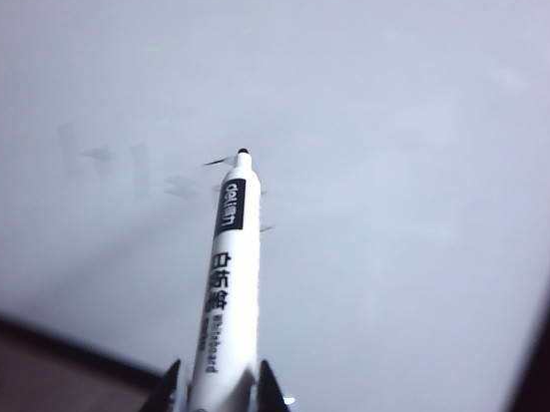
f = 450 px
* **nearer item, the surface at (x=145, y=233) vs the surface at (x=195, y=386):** the surface at (x=195, y=386)
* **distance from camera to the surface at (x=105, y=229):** 57.2 centimeters
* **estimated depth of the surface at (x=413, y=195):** 40.7 centimeters
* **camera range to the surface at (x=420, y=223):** 41.6 centimeters
